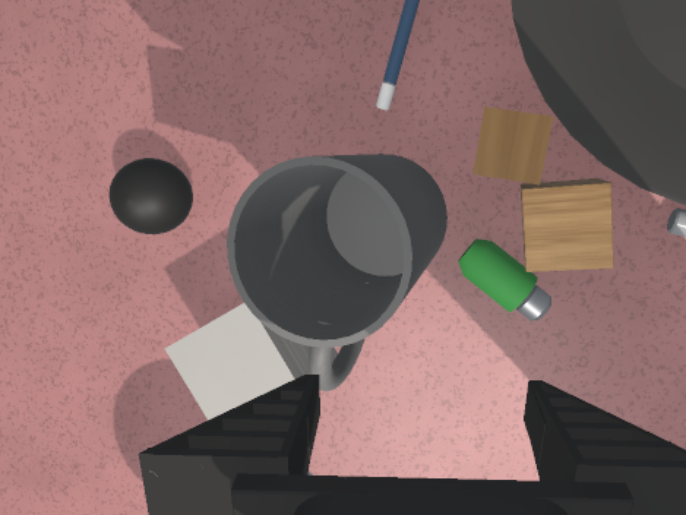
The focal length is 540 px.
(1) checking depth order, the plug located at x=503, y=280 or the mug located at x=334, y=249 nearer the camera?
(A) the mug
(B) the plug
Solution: (B) the plug
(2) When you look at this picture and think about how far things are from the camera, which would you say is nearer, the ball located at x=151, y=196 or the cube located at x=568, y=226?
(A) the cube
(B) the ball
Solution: (A) the cube
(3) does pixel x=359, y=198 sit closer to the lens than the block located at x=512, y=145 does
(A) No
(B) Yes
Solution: (A) No
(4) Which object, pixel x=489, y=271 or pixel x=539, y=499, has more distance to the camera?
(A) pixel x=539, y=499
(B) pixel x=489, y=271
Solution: (B) pixel x=489, y=271
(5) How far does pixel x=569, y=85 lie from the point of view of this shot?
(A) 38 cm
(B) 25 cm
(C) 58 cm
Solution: (B) 25 cm
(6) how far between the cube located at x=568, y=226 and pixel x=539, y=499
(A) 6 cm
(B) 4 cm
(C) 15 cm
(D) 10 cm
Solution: (C) 15 cm
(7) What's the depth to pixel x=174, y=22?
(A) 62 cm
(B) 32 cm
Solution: (B) 32 cm
